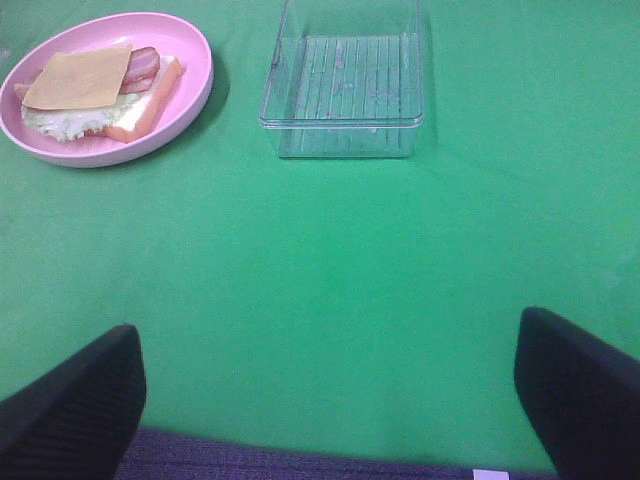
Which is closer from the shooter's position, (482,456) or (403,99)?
(482,456)

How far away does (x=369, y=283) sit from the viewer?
1.179 ft

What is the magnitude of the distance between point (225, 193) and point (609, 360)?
35.6 centimetres

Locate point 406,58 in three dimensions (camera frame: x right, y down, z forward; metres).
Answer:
(0.085, -0.160, 0.491)

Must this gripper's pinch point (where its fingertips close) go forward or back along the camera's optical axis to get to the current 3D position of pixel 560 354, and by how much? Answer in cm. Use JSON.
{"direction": "back", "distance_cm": 2.3}

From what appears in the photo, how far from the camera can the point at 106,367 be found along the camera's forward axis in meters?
0.099

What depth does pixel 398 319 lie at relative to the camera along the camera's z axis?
1.122ft

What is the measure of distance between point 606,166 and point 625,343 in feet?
0.479

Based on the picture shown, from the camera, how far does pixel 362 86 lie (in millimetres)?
476

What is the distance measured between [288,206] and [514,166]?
0.185m

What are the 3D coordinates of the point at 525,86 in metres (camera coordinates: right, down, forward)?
(0.185, -0.122, 0.452)

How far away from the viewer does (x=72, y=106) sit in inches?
17.88

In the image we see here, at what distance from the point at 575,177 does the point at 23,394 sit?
40.0 cm

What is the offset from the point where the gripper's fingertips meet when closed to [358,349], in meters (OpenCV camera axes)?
(0.026, 0.054, 0.213)

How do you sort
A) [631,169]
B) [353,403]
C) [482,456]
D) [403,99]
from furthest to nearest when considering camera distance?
[403,99] → [631,169] → [353,403] → [482,456]

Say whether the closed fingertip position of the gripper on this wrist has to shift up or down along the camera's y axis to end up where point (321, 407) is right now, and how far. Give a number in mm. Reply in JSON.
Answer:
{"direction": "down", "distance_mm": 85}

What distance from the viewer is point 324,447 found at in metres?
0.303

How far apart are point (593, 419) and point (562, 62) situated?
1.489 feet

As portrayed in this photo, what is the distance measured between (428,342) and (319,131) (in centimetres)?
18.3

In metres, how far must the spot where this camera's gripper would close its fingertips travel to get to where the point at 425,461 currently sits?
0.213

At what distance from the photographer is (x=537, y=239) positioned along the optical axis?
365mm

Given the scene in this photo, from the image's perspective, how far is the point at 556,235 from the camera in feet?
1.198

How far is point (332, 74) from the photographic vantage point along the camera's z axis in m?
0.489

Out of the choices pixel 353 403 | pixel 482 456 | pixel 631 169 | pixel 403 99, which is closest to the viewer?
pixel 482 456

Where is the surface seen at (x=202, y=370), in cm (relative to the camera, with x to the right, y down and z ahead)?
(-7.9, 10.0, 33.7)

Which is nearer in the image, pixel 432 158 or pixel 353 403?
pixel 353 403

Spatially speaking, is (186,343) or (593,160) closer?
(186,343)
